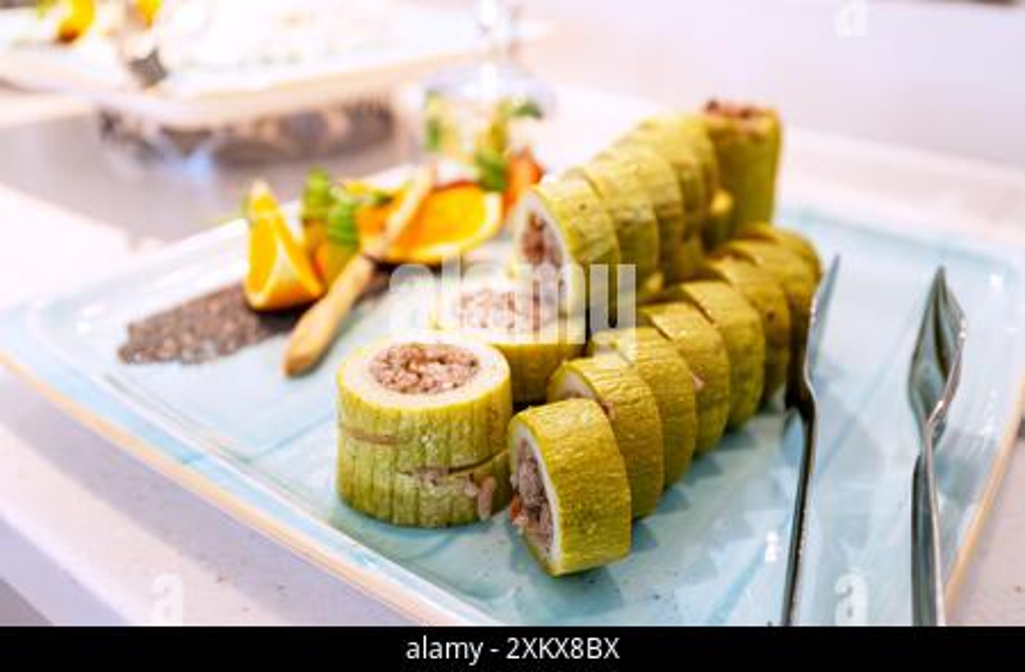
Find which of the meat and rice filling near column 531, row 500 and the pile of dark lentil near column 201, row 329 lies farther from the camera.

The pile of dark lentil, by depth.

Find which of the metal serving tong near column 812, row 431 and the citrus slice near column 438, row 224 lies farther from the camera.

The citrus slice, by depth.

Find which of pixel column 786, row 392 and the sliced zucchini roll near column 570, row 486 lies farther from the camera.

Pixel column 786, row 392, by depth.

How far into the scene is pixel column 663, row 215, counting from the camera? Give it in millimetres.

Estimated at 629 millimetres.

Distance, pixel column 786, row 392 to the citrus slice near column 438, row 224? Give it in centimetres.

Just about 19.9 centimetres.

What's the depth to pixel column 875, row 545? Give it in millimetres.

514 millimetres.

